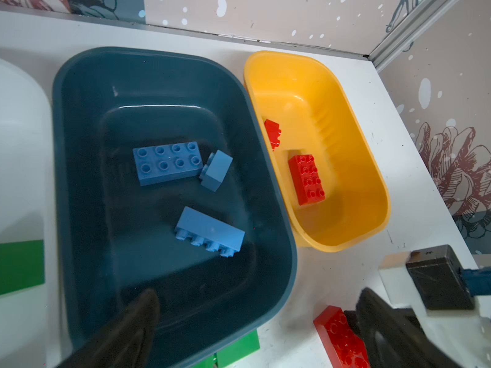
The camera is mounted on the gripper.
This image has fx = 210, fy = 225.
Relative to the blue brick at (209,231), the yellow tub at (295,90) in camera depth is farther.
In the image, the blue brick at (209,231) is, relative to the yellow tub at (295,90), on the left.
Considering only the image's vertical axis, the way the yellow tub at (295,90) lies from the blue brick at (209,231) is up.
